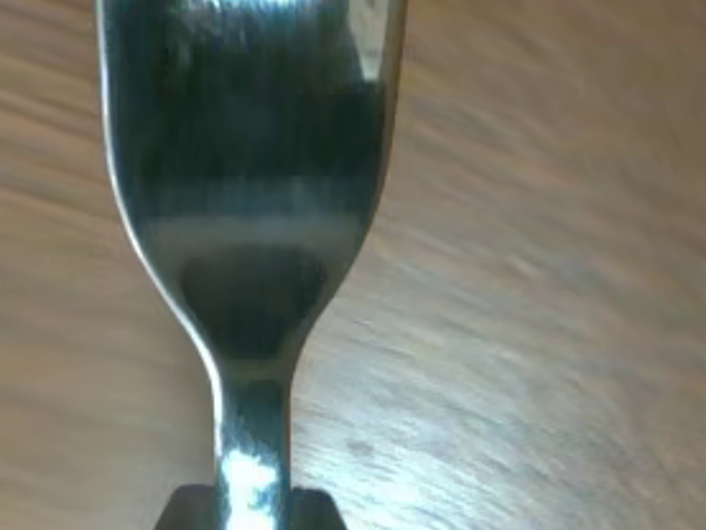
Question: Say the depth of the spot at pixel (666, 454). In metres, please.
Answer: around 0.160 m

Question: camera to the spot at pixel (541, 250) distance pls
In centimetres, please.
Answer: around 14.2 cm

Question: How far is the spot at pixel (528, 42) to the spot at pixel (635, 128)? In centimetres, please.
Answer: around 2.2 cm

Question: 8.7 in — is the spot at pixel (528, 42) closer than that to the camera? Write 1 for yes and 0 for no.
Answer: 1

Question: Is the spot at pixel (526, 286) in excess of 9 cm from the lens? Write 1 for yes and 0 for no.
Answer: 1

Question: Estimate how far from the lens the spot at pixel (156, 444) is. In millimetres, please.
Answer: around 151 mm

